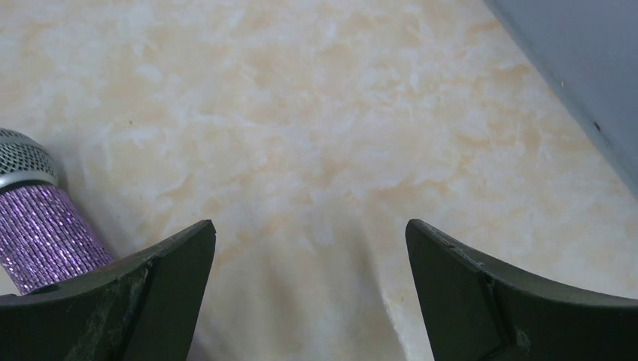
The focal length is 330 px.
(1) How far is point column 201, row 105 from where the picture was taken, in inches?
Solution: Roughly 9.7 in.
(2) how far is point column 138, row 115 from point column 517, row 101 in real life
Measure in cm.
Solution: Roughly 29.1 cm.
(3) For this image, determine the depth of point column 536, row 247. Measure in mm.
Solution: Roughly 207 mm.
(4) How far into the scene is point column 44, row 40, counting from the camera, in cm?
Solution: Roughly 26.9 cm.
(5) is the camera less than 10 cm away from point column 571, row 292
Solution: Yes.
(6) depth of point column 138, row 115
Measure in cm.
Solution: Roughly 24.1 cm.
